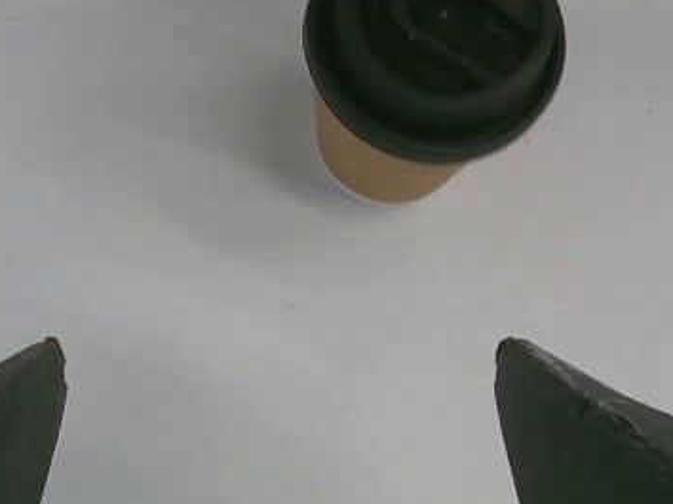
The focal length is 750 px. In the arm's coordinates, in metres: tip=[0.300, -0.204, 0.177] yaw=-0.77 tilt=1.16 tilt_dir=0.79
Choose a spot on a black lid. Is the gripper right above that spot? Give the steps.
Black lid: pixel (434, 19)
Going straight down, the gripper lands at: (271, 425)
Error right in the image ≈ 0.054 m
Error up in the image ≈ 0.123 m
Image right, in the arm's axes = (cos(yaw), sin(yaw)) = (cos(-0.77), sin(-0.77)) = (0.718, -0.696)
Image up, in the arm's axes = (-sin(yaw), cos(yaw)) = (0.696, 0.718)
Move = error right × image right + error up × image up = 0.054 × (0.718, -0.696) + 0.123 × (0.696, 0.718) = (0.124, 0.051) m
New position = tip + move = (0.300, -0.204) + (0.124, 0.051) = (0.424, -0.153) m
Length of the move = √(0.124² + 0.051²) = 0.134 m
Lined up (within 0.02 m)? 0.134 ≥ 0.02, so no
